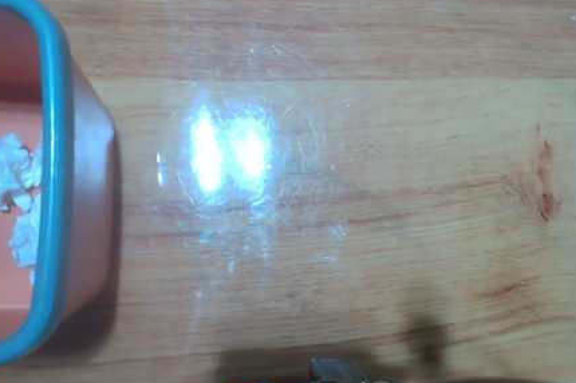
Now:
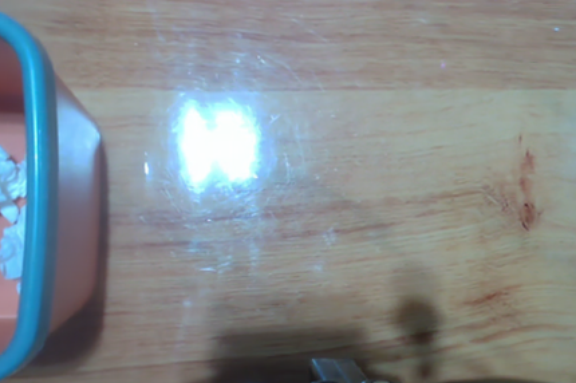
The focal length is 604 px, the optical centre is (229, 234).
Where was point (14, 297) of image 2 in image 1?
[27, 285]
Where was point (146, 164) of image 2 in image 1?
[159, 154]
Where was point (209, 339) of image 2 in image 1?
[222, 331]
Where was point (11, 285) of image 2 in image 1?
[24, 273]
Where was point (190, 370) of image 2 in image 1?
[203, 362]
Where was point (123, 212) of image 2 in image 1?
[137, 202]
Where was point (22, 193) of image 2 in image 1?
[35, 181]
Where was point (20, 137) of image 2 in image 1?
[35, 124]
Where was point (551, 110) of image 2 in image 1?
[569, 99]
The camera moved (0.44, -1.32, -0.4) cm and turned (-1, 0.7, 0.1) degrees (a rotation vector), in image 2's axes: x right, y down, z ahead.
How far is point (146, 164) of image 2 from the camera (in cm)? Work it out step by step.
Same point in image 1: (159, 154)
Lens distortion: small
Without the rotation = (159, 154) rotated by (1, -0.7, -0.1) degrees = (151, 143)
Disparity in y = 143 - 164 = -21 px
Pixels from centre = 143 - 234 = -91 px
Depth = (focal length * move down - pixels from centre * move ahead) / disparity = (604 * (-1.32) - (-91) * (-0.4)) / (-21) = (-797.28 - 36.4) / (-21) = -833.68 / (-21) = 39.7 cm
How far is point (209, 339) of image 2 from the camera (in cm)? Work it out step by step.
Same point in image 1: (222, 331)
Lens distortion: small
Without the rotation = (222, 331) rotated by (1, -0.7, -0.1) degrees = (215, 320)
Disparity in y = 320 - 339 = -19 px
Pixels from centre = 320 - 234 = 86 px
Depth = (focal length * move down - pixels from centre * move ahead) / disparity = (604 * (-1.32) - 86 * (-0.4)) / (-19) = (-797.28 - (-34.4)) / (-19) = -762.88 / (-19) = 40.2 cm
